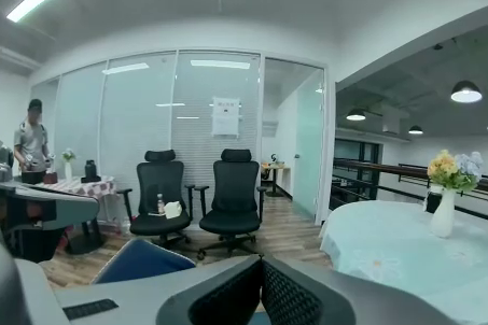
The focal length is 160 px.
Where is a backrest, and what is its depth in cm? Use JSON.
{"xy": [235, 173], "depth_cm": 177.5}
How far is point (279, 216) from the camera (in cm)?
269.6
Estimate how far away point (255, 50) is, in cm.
185.8
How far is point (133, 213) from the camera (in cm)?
175.1
